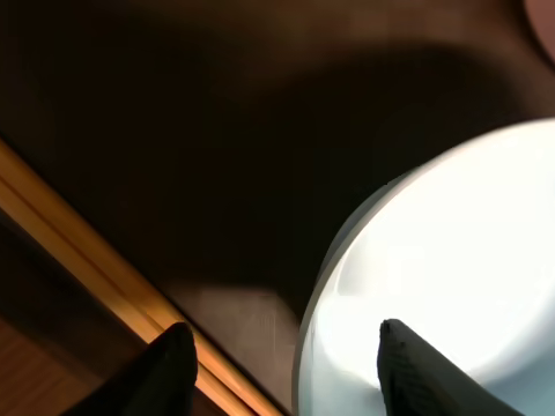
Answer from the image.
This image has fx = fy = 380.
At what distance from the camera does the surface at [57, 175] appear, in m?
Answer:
0.121 m.
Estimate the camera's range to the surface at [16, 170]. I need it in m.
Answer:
0.117 m.
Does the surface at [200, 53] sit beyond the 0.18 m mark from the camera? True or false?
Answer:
False.
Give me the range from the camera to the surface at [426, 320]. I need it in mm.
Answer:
131 mm.
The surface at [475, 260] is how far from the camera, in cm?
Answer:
12.8 cm.
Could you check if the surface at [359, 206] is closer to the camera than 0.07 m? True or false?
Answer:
False.
